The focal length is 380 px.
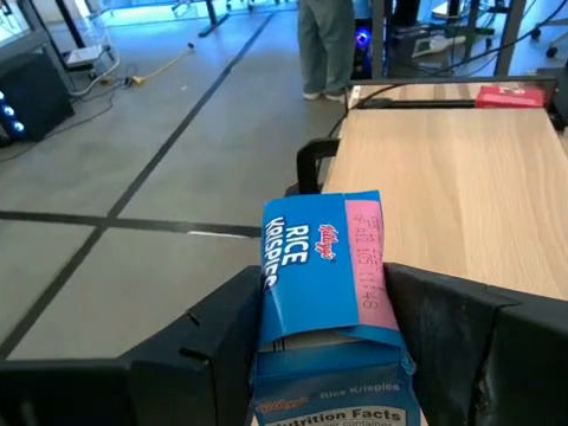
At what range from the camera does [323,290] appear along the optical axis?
3.57 inches

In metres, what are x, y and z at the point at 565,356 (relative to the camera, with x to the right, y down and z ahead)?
(0.031, 0.016, 0.042)

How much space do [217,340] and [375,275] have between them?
0.047 meters

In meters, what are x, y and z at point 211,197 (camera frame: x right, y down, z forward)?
(-0.400, -0.087, 2.118)

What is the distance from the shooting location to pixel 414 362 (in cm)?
8.3

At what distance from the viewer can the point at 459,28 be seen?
324.5 cm

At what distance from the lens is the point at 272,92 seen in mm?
3146

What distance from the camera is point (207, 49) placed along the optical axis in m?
4.195

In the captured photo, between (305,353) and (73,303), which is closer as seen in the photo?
(305,353)

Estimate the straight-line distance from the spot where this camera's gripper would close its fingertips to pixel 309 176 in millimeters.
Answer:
563

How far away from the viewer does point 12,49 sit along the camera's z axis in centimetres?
322.7

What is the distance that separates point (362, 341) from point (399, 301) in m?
0.013

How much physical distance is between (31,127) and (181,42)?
2.066 metres

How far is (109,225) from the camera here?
6.784 feet

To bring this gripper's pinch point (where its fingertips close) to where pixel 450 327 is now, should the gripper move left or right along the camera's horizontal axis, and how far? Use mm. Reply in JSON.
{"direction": "right", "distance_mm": 19}

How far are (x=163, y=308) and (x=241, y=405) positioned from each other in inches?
62.90

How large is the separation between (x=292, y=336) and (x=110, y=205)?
234.5cm

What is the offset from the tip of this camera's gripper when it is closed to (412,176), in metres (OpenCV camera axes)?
(0.105, -0.053, 0.236)

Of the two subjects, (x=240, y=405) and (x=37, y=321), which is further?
(x=37, y=321)

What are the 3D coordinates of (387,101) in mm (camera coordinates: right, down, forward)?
(213, -229, 788)

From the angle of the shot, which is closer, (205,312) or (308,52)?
(205,312)

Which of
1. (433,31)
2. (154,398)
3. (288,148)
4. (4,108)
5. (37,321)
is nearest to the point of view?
(154,398)

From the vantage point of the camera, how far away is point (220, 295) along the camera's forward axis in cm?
8.4

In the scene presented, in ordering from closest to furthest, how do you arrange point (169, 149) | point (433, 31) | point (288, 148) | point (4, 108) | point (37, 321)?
point (37, 321)
point (288, 148)
point (169, 149)
point (4, 108)
point (433, 31)

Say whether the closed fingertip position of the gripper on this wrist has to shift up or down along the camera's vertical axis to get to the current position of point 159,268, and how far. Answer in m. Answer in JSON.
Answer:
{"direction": "down", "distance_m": 0.231}

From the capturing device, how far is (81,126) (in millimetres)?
3235

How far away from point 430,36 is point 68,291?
3.247 meters
